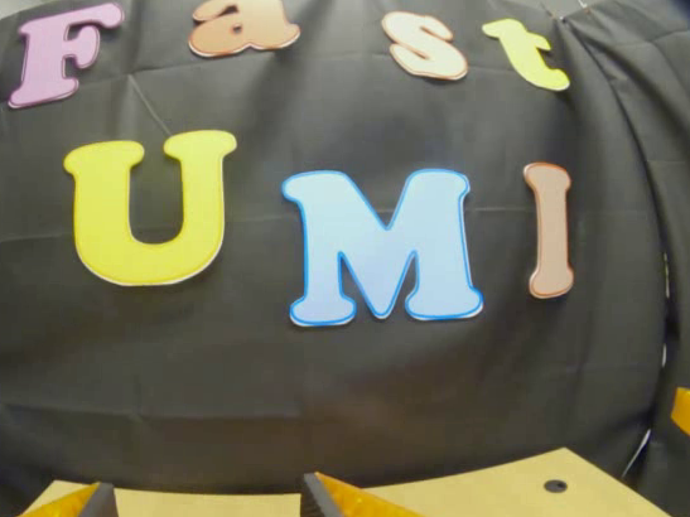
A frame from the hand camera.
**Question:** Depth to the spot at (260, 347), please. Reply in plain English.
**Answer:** The depth is 76.3 cm.

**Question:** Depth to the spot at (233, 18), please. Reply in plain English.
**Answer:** The depth is 101.9 cm.

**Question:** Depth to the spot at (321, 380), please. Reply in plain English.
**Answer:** The depth is 77.2 cm.

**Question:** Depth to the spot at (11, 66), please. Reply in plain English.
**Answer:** The depth is 83.2 cm.

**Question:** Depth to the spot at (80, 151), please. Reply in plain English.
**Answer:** The depth is 78.4 cm.

